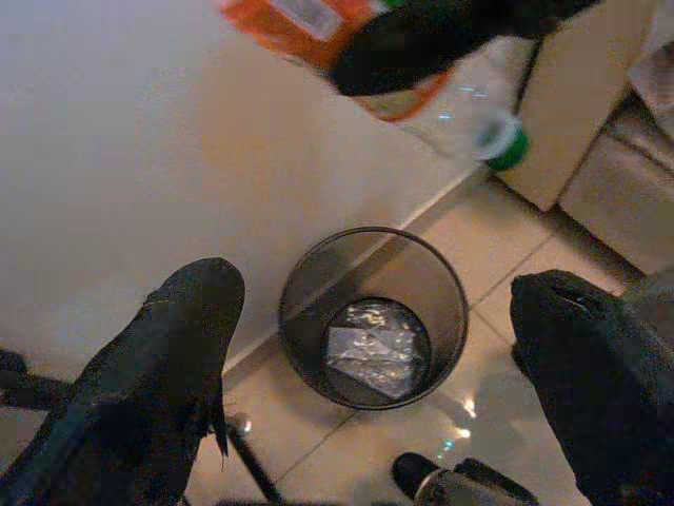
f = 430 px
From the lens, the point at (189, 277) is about 3.4 in away.
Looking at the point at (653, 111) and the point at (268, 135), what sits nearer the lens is the point at (268, 135).
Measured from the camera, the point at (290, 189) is 20.5 in away.
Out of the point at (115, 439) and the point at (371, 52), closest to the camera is the point at (115, 439).
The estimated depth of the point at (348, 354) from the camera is 31.1 in.
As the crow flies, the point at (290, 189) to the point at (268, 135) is 4.0 in.
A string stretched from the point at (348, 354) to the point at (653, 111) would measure 23.4 in.
